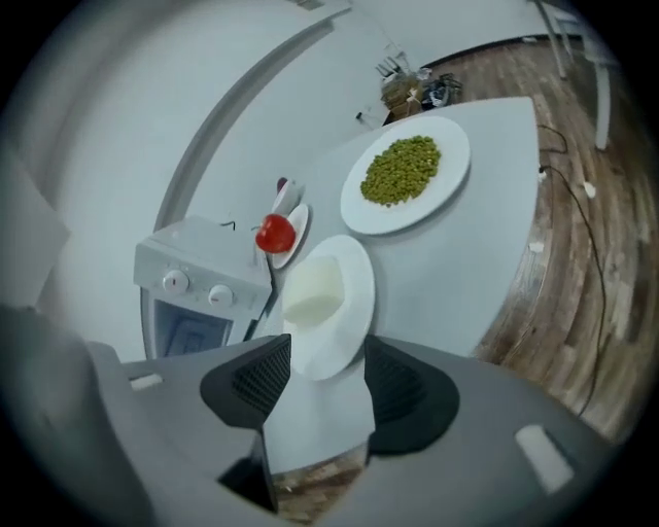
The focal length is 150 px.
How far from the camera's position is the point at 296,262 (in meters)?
0.271

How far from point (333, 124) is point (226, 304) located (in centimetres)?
173.2

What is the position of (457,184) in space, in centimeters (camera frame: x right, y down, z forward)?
(8.8, -5.2, 8.1)

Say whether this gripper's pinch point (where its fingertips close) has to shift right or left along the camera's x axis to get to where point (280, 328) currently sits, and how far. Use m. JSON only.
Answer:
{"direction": "left", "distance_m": 0.068}

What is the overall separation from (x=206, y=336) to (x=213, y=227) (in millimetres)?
425

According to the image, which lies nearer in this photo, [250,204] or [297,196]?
[297,196]

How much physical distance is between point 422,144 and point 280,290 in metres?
0.296

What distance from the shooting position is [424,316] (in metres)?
0.089

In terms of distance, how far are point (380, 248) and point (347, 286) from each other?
0.152ft

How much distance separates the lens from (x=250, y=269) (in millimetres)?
291

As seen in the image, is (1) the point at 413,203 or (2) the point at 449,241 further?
(1) the point at 413,203

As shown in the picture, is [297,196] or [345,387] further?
[297,196]

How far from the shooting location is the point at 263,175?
113.1 centimetres

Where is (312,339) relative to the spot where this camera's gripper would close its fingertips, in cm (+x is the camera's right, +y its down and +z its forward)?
(-0.9, 3.0, 4.8)

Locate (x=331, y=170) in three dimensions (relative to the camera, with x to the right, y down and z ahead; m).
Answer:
(0.006, -0.188, 0.296)

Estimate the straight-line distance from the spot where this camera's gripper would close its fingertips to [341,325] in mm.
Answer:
31

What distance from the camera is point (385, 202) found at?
13.9 cm

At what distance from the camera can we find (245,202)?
1.138 metres

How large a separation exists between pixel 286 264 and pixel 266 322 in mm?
125

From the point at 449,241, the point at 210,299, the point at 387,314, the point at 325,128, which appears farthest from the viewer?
the point at 325,128

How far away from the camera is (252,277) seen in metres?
0.268

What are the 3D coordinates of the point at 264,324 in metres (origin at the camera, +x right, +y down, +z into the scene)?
(-0.130, 0.130, 0.292)

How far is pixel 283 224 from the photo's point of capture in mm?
282

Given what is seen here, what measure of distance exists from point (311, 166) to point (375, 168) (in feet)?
1.165

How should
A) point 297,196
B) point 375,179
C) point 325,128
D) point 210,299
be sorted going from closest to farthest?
point 375,179
point 210,299
point 297,196
point 325,128

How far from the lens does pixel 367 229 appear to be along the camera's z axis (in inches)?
5.52

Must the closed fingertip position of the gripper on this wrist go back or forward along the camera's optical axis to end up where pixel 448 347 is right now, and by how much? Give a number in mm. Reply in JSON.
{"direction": "back", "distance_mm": 36}
